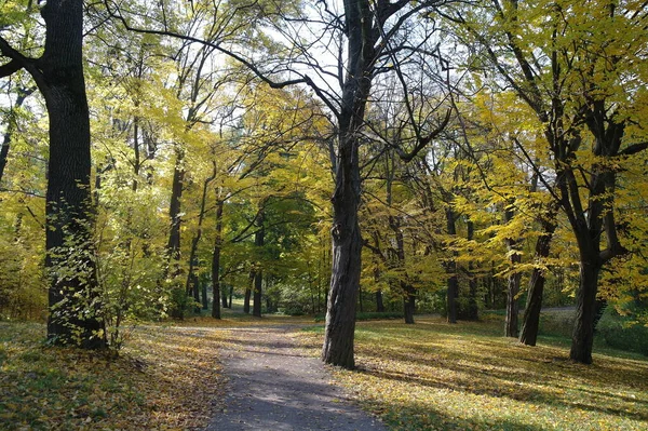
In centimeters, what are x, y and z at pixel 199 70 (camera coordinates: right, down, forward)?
(-506, -587, 1747)

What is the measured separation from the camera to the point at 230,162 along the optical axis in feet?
52.7

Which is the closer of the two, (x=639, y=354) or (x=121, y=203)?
(x=121, y=203)

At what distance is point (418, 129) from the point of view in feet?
15.0

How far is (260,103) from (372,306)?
25520 mm

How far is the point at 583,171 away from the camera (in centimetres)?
1002

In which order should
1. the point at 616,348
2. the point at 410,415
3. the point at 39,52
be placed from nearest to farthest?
the point at 410,415 → the point at 39,52 → the point at 616,348

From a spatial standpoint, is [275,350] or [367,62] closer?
[367,62]

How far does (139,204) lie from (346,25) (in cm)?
466

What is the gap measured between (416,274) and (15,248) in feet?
42.8

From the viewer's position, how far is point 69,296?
19.6ft

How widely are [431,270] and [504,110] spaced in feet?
30.9

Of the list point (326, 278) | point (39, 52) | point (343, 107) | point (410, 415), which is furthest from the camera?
point (326, 278)

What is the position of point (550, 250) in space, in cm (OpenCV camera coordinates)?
(675, 103, 1285)

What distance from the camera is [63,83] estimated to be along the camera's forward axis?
6.42 meters

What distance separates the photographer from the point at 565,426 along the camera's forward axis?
5812 mm

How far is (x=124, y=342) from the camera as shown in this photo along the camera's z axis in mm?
7242

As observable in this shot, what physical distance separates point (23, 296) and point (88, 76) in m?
5.51

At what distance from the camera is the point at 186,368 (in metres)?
7.21

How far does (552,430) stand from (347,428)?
8.78 ft

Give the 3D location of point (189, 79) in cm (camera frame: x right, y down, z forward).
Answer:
(-567, -574, 1816)

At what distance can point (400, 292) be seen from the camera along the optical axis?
1867 centimetres

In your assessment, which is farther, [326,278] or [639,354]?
[326,278]
